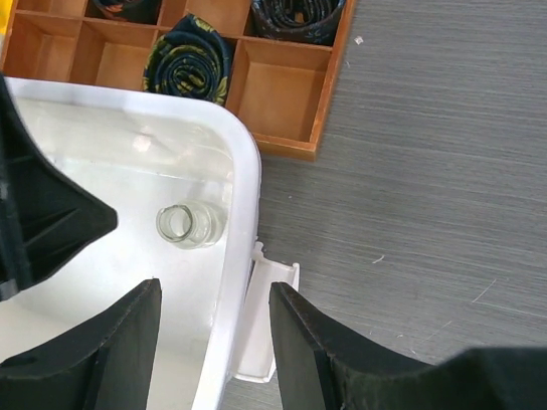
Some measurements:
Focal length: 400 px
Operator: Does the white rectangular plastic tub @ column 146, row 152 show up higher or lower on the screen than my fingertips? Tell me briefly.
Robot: In the camera image, the white rectangular plastic tub @ column 146, row 152 appears higher than the fingertips.
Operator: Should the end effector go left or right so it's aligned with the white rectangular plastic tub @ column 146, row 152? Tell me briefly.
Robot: For the white rectangular plastic tub, it's left.
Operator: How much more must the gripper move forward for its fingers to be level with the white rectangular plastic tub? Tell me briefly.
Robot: 0.199m in the pointing direction.
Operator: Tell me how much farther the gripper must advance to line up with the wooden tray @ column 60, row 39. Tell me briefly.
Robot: Still 0.386m.
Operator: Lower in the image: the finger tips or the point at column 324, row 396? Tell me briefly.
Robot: In the image, the point at column 324, row 396 appears lower than the finger tips.
